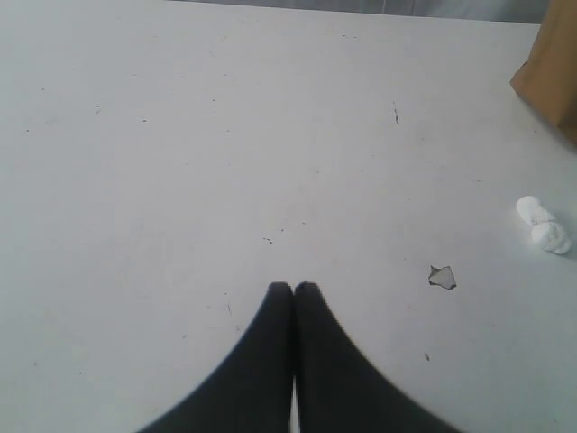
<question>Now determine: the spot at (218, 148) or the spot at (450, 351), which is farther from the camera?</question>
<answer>spot at (218, 148)</answer>
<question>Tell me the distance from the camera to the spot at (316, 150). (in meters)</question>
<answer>0.455</answer>
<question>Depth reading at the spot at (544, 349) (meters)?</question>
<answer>0.310</answer>
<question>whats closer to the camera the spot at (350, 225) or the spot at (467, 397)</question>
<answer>spot at (467, 397)</answer>
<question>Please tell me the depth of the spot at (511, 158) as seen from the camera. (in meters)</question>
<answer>0.454</answer>
